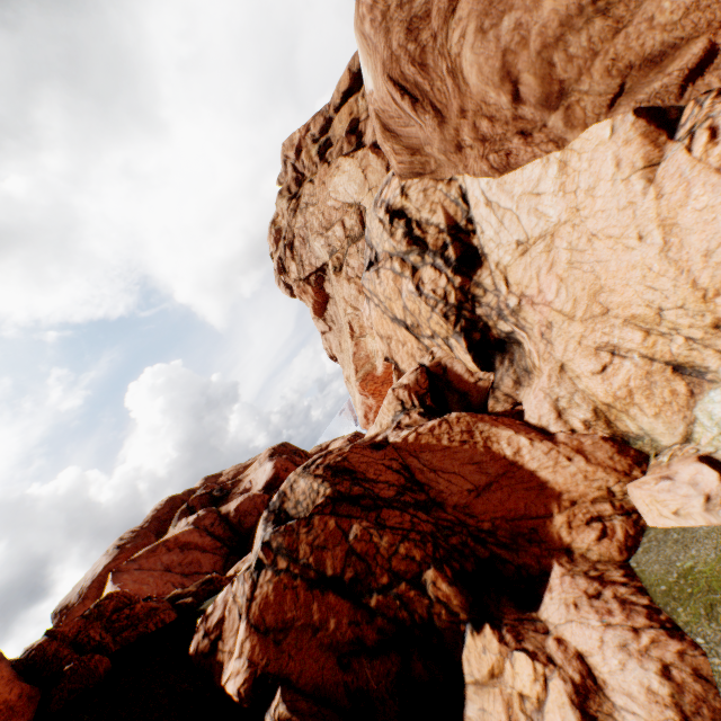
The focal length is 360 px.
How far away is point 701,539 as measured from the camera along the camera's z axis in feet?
17.2

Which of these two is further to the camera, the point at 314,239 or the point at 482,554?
the point at 314,239

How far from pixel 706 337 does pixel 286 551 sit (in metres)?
9.30

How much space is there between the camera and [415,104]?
1111 cm

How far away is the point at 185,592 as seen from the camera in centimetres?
1173

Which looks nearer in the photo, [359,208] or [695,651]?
[695,651]

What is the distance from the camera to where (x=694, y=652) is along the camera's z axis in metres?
4.21

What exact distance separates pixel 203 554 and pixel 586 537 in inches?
1777

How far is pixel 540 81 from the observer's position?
8.21 meters

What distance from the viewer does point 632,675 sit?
14.2 feet

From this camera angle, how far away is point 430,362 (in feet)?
45.4

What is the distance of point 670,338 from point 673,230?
1993mm

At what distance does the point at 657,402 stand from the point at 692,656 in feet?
14.4

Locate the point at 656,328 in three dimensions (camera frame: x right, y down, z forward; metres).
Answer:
(5.83, -0.63, 7.11)

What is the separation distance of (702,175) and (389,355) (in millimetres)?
13245

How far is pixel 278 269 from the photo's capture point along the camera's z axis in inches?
1452

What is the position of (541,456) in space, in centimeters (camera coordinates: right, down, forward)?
(416, 221, 829)

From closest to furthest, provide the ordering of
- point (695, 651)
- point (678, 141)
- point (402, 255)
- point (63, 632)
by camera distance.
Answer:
point (695, 651), point (678, 141), point (63, 632), point (402, 255)

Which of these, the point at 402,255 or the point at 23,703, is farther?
the point at 402,255

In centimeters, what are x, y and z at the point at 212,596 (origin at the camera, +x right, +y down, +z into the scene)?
(-469, 747, 1141)

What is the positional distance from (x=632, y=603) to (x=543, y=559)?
4.98ft

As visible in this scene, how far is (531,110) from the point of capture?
348 inches

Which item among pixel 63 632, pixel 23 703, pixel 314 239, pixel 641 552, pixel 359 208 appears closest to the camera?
pixel 641 552
